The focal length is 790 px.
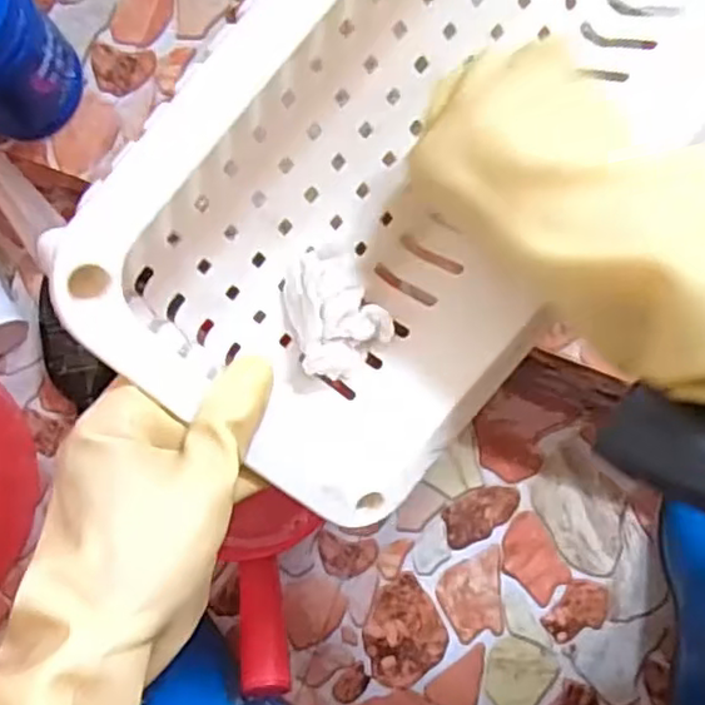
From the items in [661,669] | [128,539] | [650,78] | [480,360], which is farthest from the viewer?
[661,669]

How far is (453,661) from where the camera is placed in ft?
2.22

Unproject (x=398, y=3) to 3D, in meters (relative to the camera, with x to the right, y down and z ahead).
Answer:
(0.022, -0.174, 0.419)

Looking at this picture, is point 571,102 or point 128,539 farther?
point 571,102

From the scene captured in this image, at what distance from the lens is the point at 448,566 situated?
69.3 centimetres

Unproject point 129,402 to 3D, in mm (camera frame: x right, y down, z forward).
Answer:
(-85, 19, 294)

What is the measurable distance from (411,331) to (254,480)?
133mm

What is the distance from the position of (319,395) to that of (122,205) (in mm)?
209

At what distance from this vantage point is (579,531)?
0.69m

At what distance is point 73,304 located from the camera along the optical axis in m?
0.27

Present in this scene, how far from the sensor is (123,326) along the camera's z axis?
28.8cm

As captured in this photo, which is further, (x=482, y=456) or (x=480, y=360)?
(x=482, y=456)

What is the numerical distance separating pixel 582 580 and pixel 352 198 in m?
0.43

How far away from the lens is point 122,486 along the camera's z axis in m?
0.27

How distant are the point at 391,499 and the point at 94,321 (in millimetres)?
175

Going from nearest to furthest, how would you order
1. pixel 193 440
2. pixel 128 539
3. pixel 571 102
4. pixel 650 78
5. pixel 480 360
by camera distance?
pixel 128 539
pixel 193 440
pixel 571 102
pixel 480 360
pixel 650 78

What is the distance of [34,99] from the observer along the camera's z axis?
23.05 inches

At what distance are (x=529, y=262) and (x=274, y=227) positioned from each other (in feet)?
0.49

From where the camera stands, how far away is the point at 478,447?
708 millimetres

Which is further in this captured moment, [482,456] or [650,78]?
[482,456]

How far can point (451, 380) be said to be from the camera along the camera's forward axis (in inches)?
15.62

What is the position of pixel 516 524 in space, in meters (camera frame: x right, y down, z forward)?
(0.145, 0.153, 0.698)

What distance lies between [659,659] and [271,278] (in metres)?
0.50
